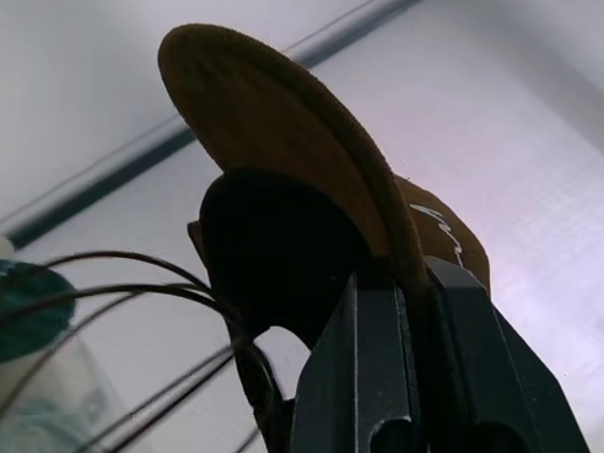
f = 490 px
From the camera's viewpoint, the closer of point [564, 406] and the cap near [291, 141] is point [564, 406].
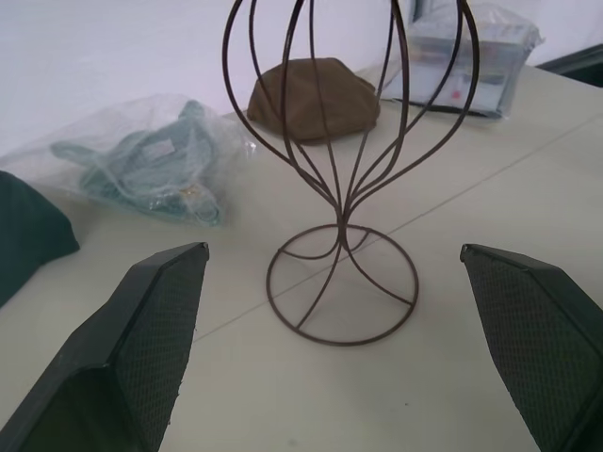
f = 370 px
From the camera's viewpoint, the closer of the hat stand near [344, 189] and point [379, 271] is point [379, 271].
